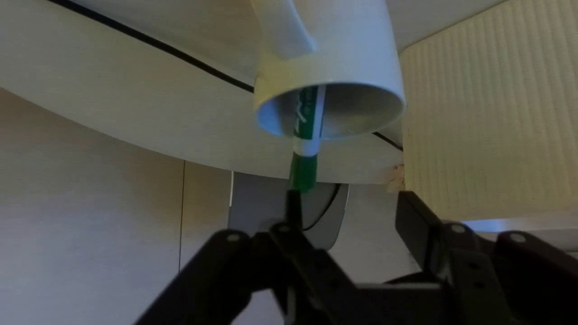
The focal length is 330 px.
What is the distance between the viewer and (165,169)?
1.509 meters

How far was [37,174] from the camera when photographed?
1275mm

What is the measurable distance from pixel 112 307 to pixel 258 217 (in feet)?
2.584

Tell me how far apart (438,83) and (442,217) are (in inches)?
4.28

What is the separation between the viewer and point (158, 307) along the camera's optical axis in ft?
0.281

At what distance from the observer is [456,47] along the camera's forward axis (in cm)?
26.6

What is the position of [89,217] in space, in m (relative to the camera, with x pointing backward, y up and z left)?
(-1.330, -0.214, 0.806)

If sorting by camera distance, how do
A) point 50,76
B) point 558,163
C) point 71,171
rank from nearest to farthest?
point 558,163
point 50,76
point 71,171

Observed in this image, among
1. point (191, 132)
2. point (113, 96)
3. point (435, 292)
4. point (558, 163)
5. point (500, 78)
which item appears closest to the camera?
point (435, 292)

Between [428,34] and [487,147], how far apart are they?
11.6cm

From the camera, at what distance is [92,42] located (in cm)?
29.4

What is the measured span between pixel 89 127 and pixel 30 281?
42.41 inches

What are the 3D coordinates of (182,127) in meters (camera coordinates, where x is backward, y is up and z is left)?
(-0.502, 0.057, 0.163)

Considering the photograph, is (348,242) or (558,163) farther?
(348,242)

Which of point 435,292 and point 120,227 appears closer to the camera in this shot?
point 435,292

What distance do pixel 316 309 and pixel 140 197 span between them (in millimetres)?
1507

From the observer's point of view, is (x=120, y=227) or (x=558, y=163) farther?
(x=120, y=227)

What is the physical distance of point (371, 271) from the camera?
1.596 meters

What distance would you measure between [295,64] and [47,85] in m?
0.355

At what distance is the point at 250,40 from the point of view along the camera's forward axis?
296mm

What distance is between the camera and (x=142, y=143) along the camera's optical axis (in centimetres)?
58.0

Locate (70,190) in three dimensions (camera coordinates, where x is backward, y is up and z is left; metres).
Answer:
(-1.319, -0.103, 0.874)

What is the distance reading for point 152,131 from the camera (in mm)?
518
